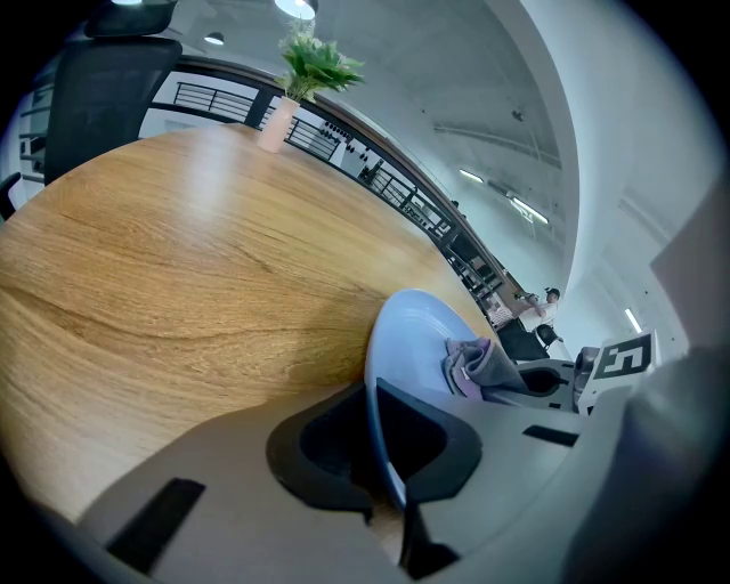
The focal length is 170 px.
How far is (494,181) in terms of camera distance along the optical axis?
370.6 cm

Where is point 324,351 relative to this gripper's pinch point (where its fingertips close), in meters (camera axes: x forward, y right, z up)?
(0.003, -0.035, 0.013)

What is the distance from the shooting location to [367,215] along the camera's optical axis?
40.1 cm

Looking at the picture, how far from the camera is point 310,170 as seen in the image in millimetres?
379

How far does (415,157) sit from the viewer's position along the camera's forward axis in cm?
474.4

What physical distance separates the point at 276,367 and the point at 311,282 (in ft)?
0.259

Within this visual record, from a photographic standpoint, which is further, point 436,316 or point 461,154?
point 461,154

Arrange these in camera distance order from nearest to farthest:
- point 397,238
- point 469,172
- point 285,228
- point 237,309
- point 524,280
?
point 237,309
point 285,228
point 397,238
point 524,280
point 469,172

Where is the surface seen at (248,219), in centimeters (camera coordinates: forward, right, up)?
(14.3, -11.4, 7.3)

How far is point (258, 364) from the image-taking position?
0.269 feet

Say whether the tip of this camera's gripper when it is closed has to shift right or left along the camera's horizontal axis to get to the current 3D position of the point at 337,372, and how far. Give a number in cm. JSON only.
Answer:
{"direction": "left", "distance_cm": 2.6}

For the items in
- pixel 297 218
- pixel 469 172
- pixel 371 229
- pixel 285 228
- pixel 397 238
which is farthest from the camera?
pixel 469 172

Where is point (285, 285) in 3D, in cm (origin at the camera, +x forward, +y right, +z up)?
(12.7, -6.1, 0.6)

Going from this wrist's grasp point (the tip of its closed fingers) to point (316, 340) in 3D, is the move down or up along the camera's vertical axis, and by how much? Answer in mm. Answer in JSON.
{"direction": "up", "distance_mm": 21}

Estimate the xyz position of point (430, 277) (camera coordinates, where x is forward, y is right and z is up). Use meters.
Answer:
(0.389, 0.156, 0.038)

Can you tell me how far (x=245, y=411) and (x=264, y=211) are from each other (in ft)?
0.616

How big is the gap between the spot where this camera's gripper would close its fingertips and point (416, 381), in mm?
56

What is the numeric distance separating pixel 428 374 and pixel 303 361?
0.117 metres

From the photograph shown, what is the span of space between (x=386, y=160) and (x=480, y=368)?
89.8 centimetres

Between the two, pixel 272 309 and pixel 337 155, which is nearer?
pixel 272 309

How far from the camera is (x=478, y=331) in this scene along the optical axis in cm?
38.2

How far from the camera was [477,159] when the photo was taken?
3.554 metres

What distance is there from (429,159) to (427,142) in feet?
2.032

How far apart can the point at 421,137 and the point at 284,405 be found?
6406 mm

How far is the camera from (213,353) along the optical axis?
0.070 metres

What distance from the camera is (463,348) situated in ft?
0.590

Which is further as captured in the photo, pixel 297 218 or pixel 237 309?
pixel 297 218
